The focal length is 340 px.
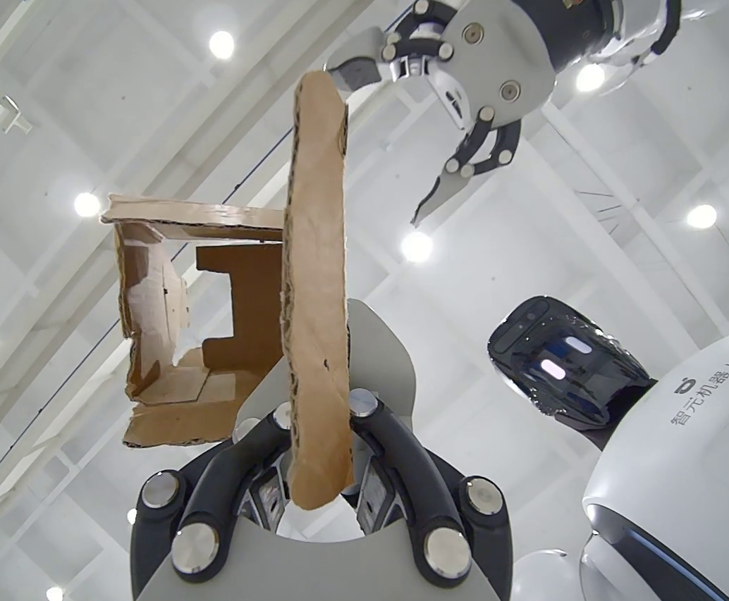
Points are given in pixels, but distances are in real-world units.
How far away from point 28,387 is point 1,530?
3.093 meters

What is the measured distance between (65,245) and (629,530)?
4805 millimetres

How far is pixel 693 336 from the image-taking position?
3957mm

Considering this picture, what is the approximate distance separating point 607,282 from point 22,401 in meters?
7.621

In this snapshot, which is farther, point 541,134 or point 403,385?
point 541,134

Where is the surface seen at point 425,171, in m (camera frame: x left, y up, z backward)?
(-0.582, 1.317, -3.569)

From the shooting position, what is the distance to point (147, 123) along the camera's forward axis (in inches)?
128.76

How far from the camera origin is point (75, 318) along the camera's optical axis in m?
3.757

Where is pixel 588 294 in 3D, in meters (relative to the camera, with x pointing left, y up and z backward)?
(-2.403, 0.064, -3.785)

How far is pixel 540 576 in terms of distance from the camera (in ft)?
1.134

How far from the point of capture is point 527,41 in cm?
19.6

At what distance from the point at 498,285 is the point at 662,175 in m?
2.019

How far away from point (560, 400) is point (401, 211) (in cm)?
333.2

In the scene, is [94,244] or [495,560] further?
[94,244]

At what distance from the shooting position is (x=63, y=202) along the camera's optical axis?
337.1 cm

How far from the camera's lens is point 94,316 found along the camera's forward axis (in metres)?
3.846

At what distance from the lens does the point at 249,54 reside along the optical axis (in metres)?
2.928

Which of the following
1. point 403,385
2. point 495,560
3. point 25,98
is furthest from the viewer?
point 25,98

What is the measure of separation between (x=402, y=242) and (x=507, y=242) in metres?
1.098

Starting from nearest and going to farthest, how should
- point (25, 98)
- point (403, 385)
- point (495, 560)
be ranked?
1. point (495, 560)
2. point (403, 385)
3. point (25, 98)

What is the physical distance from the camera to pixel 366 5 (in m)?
3.136

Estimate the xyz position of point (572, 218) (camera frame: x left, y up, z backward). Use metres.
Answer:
(-2.108, 0.837, -3.606)
